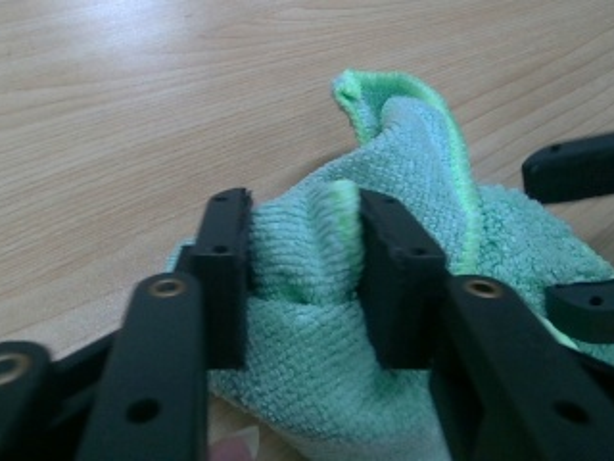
greater camera distance (point (127, 262), point (252, 244))	point (127, 262)
the cloth seen at (425, 164) depth (from camera)	4.7 inches
camera proximity point (555, 41) vs point (177, 279)	point (177, 279)
Distance (the cloth seen at (425, 164), point (177, 279))	3.1 inches
